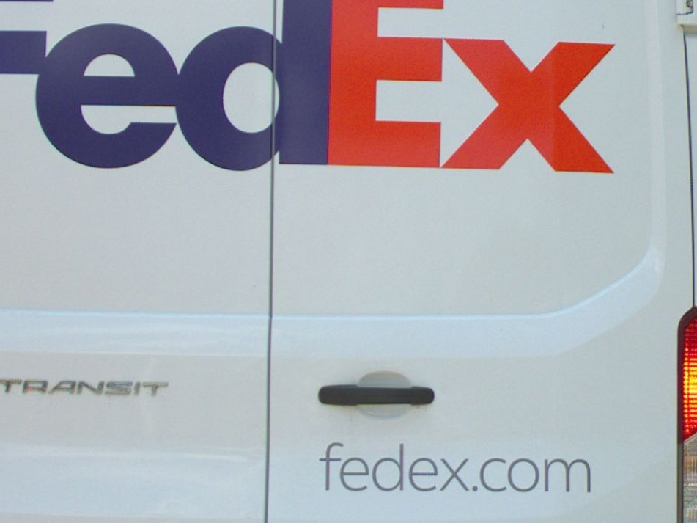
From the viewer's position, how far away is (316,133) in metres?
5.19

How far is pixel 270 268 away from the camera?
5219 millimetres

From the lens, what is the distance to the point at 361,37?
526 centimetres

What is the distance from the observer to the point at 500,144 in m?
5.21

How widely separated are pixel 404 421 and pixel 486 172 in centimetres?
54

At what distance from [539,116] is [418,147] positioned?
26cm

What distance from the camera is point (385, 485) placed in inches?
202

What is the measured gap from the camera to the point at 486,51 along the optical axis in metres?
5.22

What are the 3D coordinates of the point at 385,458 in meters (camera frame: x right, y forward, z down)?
(0.07, 5.12, 0.40)

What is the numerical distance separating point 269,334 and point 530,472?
2.00 ft

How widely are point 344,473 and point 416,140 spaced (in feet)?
2.31

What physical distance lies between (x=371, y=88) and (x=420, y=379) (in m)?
0.61

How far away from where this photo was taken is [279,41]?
17.2 feet

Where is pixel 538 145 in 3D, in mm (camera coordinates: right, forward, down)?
(396, 5222, -239)

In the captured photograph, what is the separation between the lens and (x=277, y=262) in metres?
5.21

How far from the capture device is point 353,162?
17.1 ft

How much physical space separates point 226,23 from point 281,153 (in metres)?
0.29

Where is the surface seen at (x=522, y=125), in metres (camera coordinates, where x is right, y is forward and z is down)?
(0.36, 5.21, -0.28)
